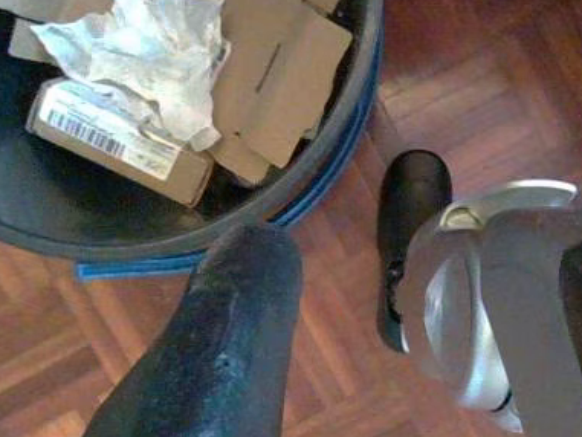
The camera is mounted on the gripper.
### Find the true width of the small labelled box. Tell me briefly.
Around 37 millimeters, I'd say.

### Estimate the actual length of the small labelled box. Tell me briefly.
About 128 millimeters, I think.

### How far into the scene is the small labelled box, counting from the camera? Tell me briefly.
442 millimeters.

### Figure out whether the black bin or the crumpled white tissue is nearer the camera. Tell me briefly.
The black bin is closer.

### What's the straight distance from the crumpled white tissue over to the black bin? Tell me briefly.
Around 198 millimeters.

